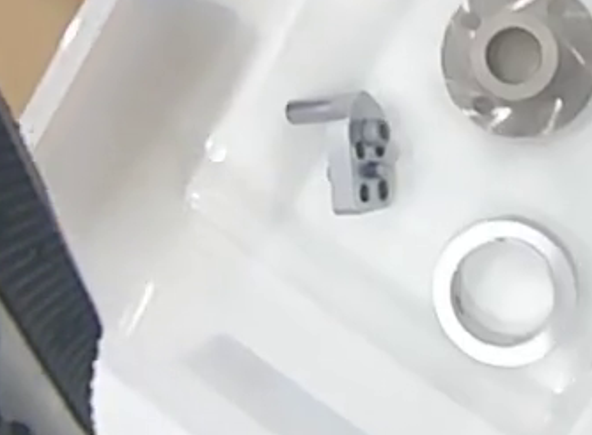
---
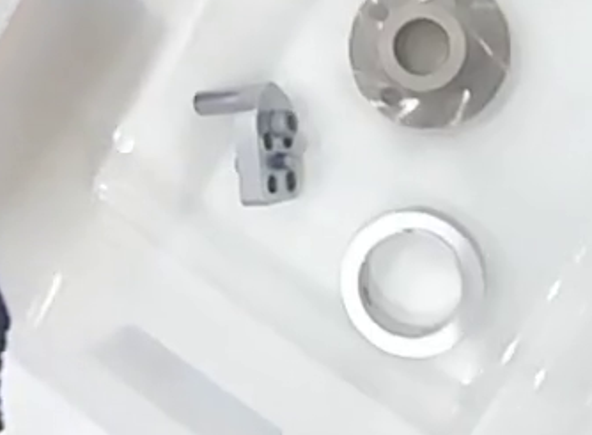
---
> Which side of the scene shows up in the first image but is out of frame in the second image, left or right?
left
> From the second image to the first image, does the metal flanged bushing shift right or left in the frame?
right
